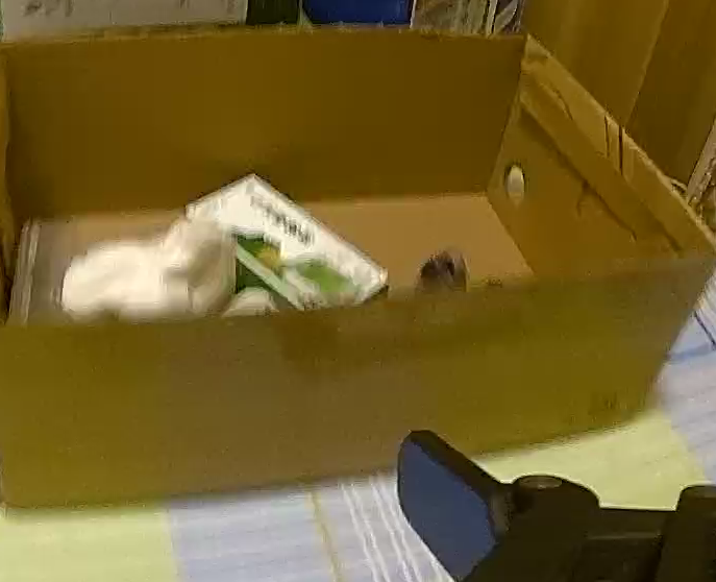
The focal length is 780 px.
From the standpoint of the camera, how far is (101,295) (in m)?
0.346

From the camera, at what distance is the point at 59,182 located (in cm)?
44.8

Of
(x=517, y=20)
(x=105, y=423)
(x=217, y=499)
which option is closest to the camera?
(x=105, y=423)

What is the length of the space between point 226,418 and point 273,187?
0.229 m

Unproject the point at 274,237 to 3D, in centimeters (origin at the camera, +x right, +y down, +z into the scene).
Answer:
(-4.8, -3.1, 44.6)

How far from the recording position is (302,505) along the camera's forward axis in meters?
0.364

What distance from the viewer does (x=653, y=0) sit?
2.904 feet

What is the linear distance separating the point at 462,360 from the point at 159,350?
0.128 m

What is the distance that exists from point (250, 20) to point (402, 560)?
12.83 inches

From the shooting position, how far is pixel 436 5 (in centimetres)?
55.3

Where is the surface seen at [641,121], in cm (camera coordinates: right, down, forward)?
(40.7, -22.9, 103.2)

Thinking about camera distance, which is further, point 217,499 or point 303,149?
point 303,149

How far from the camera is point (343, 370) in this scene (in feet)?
1.006

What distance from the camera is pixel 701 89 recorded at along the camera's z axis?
1.044 meters

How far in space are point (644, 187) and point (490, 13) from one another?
33.8 cm

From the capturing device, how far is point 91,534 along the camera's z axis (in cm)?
32.9

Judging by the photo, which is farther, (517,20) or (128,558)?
(517,20)

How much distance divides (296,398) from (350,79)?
22.9 centimetres

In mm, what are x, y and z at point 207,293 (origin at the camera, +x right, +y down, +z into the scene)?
(-75, 1, 388)

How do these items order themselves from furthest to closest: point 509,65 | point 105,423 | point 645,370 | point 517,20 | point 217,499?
point 517,20
point 509,65
point 645,370
point 217,499
point 105,423

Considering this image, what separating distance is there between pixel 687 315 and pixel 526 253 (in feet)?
0.545

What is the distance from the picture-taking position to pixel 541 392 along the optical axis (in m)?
0.369

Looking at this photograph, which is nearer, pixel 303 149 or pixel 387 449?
pixel 387 449
